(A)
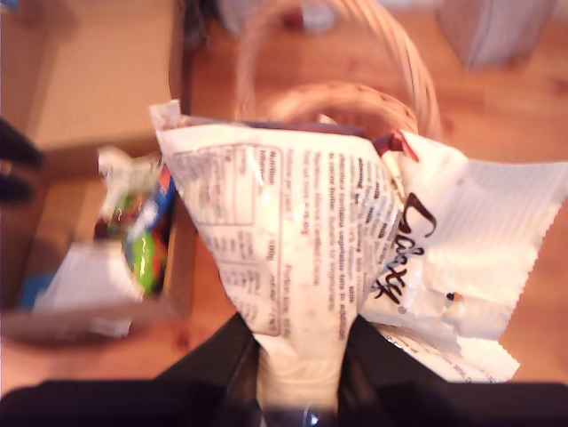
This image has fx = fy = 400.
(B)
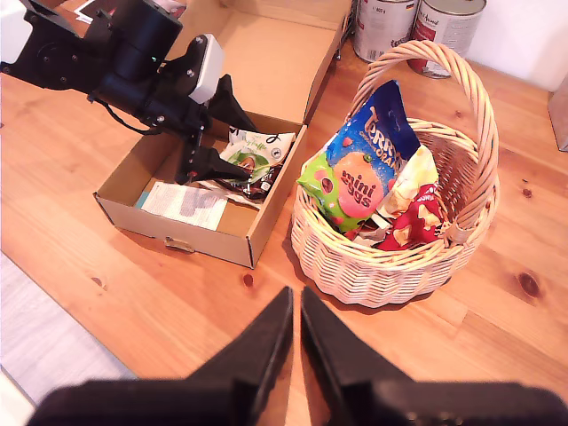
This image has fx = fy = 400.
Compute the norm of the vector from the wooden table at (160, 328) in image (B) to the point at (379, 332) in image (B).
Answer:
about 240 millimetres
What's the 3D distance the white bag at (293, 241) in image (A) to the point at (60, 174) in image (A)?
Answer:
about 509 millimetres
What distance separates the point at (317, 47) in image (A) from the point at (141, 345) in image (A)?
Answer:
about 478 millimetres
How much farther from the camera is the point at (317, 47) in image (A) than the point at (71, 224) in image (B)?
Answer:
92 millimetres
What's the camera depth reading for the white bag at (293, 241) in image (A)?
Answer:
about 88 millimetres
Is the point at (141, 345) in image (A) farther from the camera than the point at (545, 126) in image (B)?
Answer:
no
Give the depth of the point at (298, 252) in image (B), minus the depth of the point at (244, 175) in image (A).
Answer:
372 millimetres
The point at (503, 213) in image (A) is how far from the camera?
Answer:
about 101 millimetres
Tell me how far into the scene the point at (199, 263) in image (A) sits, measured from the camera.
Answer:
about 437 millimetres
